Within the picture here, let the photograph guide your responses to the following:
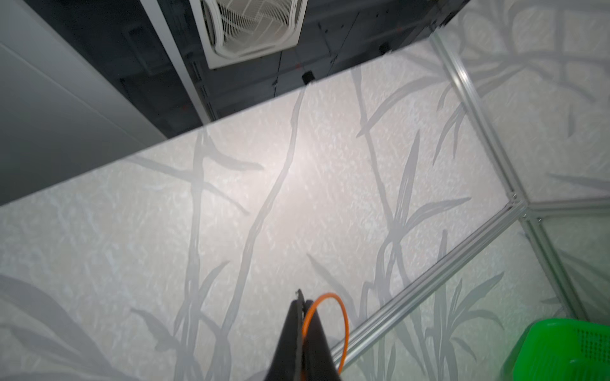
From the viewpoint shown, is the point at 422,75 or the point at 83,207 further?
the point at 422,75

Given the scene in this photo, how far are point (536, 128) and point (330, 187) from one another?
568mm

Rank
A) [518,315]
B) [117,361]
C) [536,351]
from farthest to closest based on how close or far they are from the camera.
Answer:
[518,315]
[536,351]
[117,361]

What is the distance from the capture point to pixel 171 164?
0.445 m

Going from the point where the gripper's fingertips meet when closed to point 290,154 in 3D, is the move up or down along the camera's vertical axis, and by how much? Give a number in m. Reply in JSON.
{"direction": "up", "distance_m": 0.130}

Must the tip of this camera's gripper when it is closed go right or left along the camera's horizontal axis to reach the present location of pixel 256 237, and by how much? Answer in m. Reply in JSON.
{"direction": "left", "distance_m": 0.104}

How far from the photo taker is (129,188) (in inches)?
16.68

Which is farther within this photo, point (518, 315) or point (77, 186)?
point (518, 315)

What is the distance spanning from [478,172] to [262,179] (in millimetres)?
648

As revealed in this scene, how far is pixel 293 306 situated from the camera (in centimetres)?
8.8

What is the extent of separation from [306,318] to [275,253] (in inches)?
16.44

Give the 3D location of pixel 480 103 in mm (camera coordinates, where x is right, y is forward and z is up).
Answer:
(533, 644, 244)

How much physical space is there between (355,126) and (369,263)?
13.02 inches

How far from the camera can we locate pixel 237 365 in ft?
1.426

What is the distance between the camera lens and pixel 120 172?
423 millimetres

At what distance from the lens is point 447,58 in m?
0.650

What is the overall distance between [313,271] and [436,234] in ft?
1.189

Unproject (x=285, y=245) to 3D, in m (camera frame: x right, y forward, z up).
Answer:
(-0.043, 0.489, -0.119)

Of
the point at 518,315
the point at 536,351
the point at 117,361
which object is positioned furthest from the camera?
the point at 518,315

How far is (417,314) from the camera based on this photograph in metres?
0.548

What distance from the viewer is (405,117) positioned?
0.609 metres

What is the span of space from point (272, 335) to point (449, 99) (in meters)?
0.778

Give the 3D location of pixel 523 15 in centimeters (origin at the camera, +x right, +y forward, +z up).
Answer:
(51.6, 50.2, 38.2)

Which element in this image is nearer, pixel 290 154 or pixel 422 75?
pixel 290 154

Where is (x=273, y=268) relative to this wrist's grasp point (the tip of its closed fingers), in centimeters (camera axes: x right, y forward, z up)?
(-6.7, 38.2, -11.4)

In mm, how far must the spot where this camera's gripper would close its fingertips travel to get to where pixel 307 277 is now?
422

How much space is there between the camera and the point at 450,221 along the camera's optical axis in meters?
0.607
